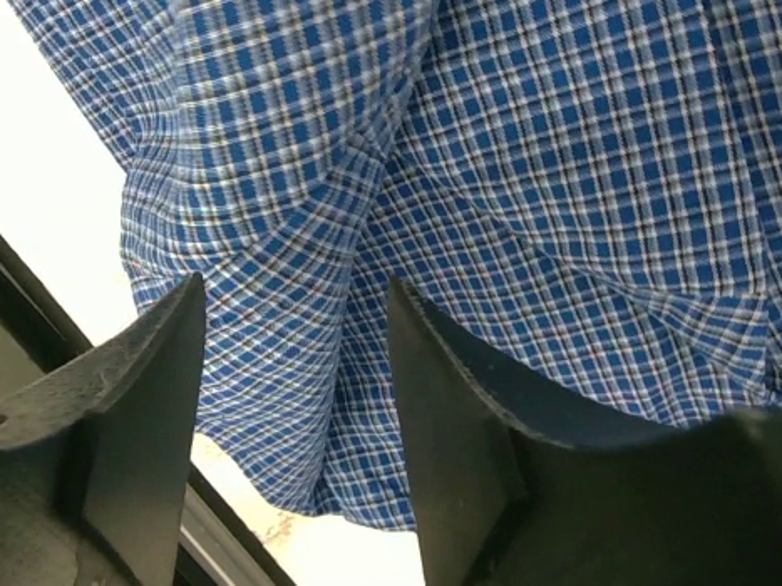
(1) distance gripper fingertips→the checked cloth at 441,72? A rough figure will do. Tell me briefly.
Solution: Measured at the fingertips, my distance to the checked cloth at 441,72 is 7 cm.
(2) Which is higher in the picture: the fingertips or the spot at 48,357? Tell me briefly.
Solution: In the picture, the fingertips appear higher than the spot at 48,357.
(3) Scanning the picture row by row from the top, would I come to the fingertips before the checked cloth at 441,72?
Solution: No.
